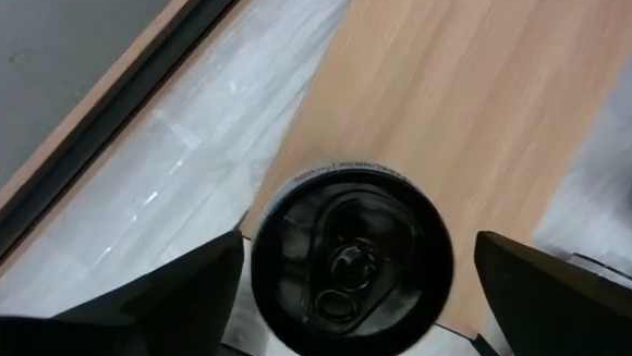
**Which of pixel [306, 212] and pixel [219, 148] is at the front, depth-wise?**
Pixel [306, 212].

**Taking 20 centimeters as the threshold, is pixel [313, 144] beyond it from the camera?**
Yep.

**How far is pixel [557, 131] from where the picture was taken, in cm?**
24.8 centimeters.

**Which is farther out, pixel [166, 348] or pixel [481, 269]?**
Pixel [481, 269].

